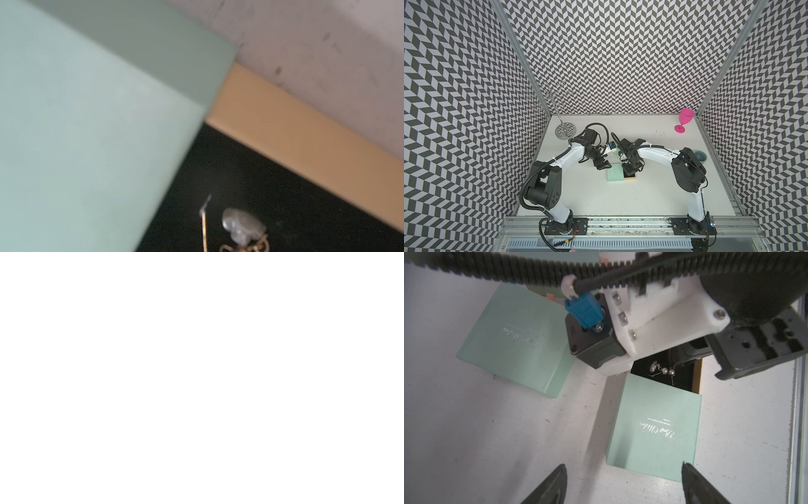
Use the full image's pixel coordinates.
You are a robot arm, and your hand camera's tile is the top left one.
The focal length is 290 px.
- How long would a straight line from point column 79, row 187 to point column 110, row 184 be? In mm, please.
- 7 mm
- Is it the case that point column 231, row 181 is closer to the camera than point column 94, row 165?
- nope
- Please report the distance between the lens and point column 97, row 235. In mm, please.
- 69 mm
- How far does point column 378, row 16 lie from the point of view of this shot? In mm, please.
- 65 mm
